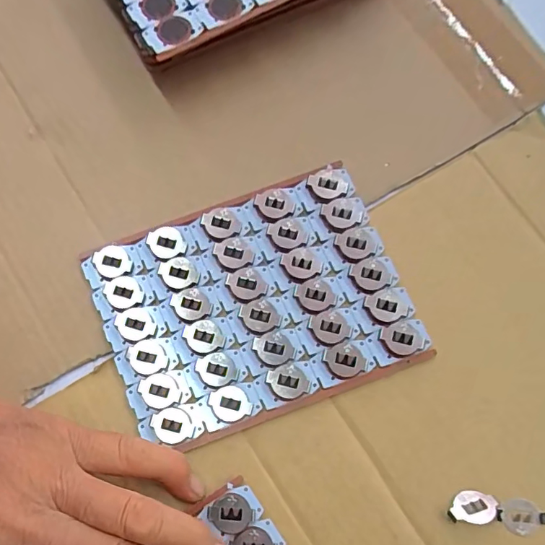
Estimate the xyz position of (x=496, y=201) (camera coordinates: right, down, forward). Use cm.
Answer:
(11.7, -3.3, 30.0)

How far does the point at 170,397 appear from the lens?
0.737 ft

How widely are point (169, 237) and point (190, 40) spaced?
102 mm

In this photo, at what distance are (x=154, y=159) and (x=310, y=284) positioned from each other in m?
0.113

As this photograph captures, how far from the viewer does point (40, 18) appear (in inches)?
12.31

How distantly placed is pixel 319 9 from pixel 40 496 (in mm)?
306

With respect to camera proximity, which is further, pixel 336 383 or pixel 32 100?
pixel 32 100

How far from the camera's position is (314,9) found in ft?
1.077

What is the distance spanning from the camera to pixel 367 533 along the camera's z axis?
0.215 meters

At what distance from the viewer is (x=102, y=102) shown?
0.963 ft

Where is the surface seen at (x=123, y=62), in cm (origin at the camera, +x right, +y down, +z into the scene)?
(-8.9, -11.7, 30.4)

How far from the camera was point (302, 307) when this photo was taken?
0.253 meters

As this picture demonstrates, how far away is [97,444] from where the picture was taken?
0.186 meters

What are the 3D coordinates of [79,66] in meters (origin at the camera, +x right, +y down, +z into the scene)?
(-0.115, -0.116, 0.301)

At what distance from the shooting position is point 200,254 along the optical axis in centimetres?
25.9

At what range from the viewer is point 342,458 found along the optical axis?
226 mm

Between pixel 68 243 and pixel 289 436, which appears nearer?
pixel 289 436

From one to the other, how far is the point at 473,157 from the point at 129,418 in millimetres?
236

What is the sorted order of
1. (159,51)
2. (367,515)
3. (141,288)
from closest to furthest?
1. (367,515)
2. (141,288)
3. (159,51)

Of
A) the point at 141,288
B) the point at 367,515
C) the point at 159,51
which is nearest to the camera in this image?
the point at 367,515

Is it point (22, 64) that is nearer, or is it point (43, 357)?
point (43, 357)

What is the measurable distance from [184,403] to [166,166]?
136 mm

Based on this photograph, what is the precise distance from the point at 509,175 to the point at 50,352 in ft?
0.868
